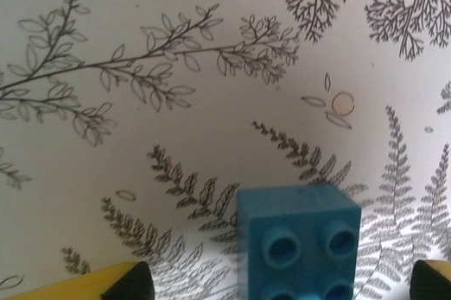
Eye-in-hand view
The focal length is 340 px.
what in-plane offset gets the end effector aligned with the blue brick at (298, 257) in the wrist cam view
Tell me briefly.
Jog 4 mm right and 10 mm up.
